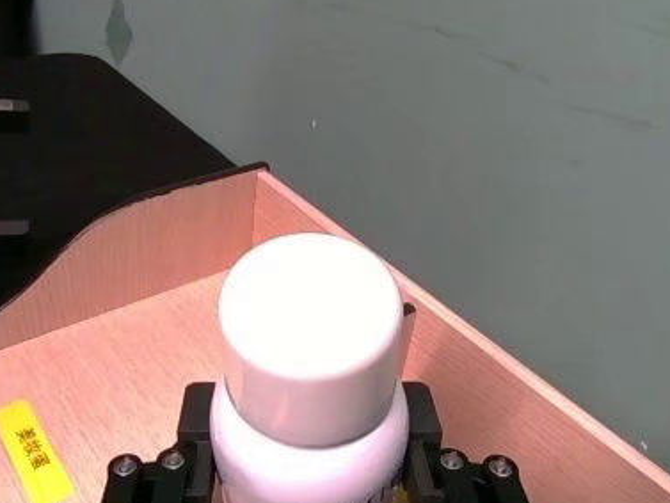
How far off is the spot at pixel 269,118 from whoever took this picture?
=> The camera is 559 mm from the spot at pixel 269,118.
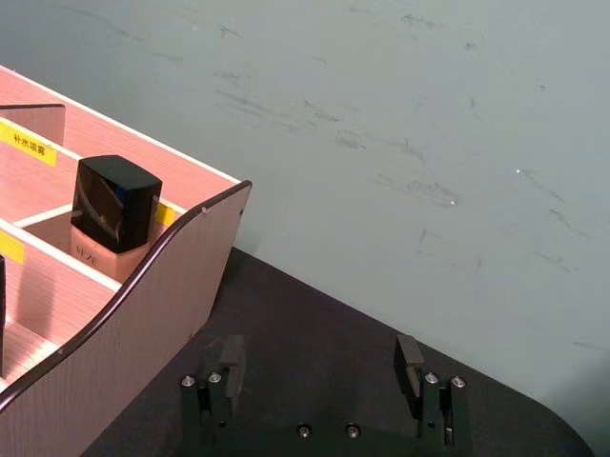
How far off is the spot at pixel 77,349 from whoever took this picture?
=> The camera is 155 mm from the spot at pixel 77,349.
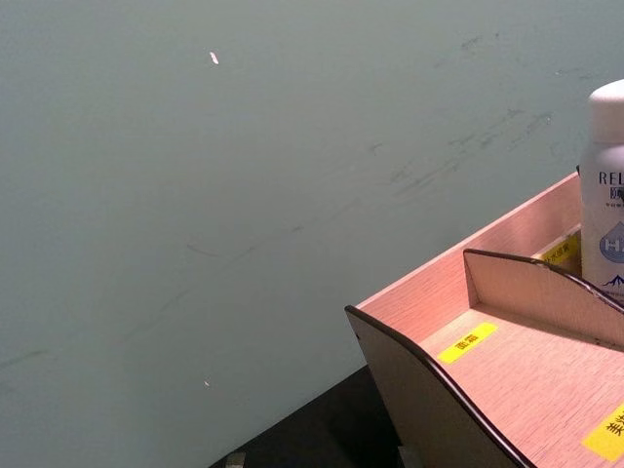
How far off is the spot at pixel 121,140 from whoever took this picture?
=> The camera is 321 mm from the spot at pixel 121,140.
